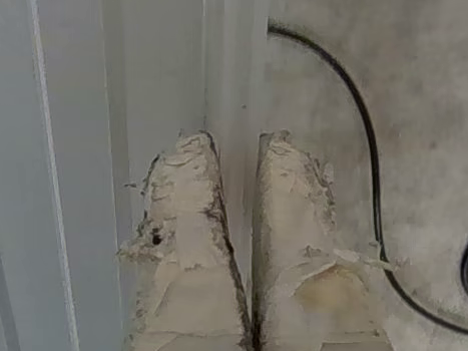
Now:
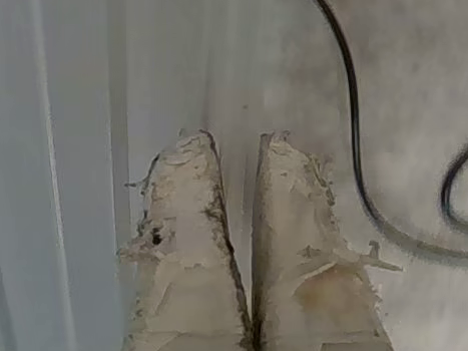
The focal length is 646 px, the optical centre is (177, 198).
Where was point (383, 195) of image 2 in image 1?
[403, 267]
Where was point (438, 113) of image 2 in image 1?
[456, 189]
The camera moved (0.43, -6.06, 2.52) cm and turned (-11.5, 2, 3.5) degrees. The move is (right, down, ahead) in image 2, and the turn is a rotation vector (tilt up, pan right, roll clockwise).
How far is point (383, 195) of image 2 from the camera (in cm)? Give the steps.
In image 1: (403, 267)
Lens distortion: small
With the camera's turn undone = (403, 267) rotated by (11.5, -2, -3.5) degrees = (378, 124)
Shift in y = 124 - 195 = -71 px
Pixels from centre = 124 - 198 = -74 px
Depth = (focal length * move down - pixels from centre * move ahead) / shift = (646 * (-6.06) - (-74) * 2.52) / (-71) = (-3914.76 - (-186.48)) / (-71) = -3728.28 / (-71) = 52.5 cm
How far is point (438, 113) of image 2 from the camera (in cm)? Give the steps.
In image 1: (456, 189)
Lens distortion: small
With the camera's turn undone = (456, 189) rotated by (11.5, -2, -3.5) degrees = (431, 42)
Shift in y = 42 - 113 = -71 px
Pixels from centre = 42 - 198 = -156 px
Depth = (focal length * move down - pixels from centre * move ahead) / shift = (646 * (-6.06) - (-156) * 2.52) / (-71) = (-3914.76 - (-393.12)) / (-71) = -3521.64 / (-71) = 49.6 cm
